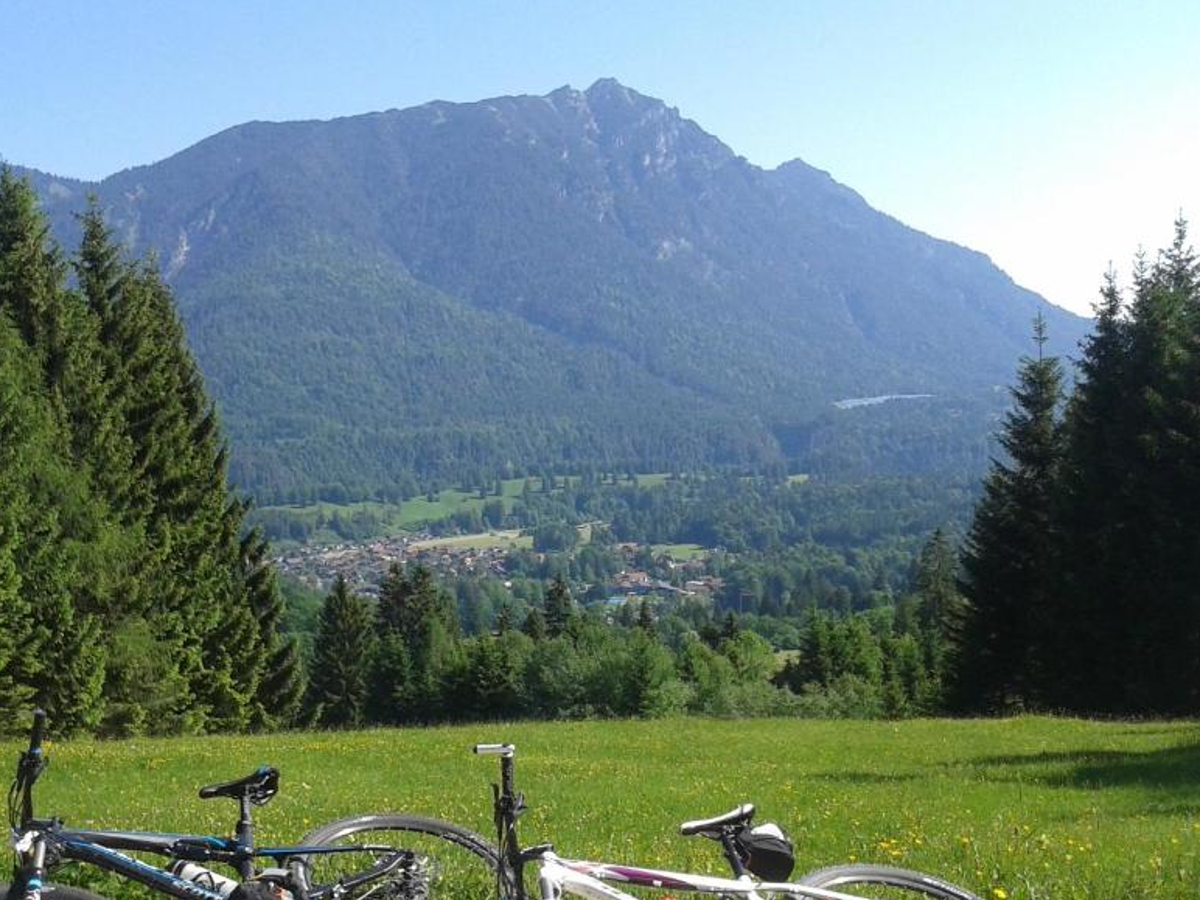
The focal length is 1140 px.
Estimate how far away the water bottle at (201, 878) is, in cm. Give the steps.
Endpoints: (173, 866), (232, 892)
Physical size ~ 31.2 cm
Apparent size = sqrt((232 - 173)**2 + (892 - 866)**2) = 64 px
Depth = focal length * physical size / apparent size = 1140 * 31.2 / 64 = 555.8 cm
